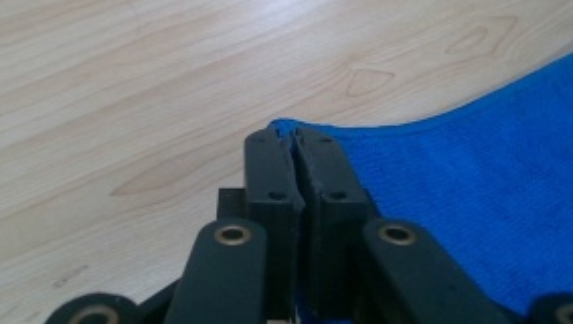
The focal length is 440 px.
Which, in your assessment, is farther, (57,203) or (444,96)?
(444,96)

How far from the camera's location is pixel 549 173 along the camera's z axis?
21.9 centimetres

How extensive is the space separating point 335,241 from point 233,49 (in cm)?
17.8

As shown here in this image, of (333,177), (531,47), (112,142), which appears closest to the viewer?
(333,177)

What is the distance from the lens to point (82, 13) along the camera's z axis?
0.240 meters

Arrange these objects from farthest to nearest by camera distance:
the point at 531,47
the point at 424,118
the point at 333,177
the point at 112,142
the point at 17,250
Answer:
1. the point at 531,47
2. the point at 424,118
3. the point at 112,142
4. the point at 17,250
5. the point at 333,177

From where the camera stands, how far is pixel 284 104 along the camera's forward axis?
224 millimetres

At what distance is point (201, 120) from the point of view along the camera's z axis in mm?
212

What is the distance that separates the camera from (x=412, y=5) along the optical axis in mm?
275

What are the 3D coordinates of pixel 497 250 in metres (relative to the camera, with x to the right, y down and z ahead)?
(0.088, 0.037, 0.197)

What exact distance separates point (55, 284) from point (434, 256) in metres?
0.150

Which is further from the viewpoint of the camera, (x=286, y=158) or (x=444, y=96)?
(x=444, y=96)

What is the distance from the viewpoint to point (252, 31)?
0.812 ft

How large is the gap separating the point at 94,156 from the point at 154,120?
3.3 cm

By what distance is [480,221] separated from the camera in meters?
0.203

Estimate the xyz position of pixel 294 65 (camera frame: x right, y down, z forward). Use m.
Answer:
(0.004, -0.052, 0.238)

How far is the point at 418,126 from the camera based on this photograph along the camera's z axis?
22.4 cm

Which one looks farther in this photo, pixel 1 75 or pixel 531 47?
pixel 531 47

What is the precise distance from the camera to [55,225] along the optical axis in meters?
0.176

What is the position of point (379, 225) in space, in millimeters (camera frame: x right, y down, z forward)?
(16, 11, 78)

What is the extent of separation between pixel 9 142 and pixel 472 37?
10.12 inches

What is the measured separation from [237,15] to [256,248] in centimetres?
21.0
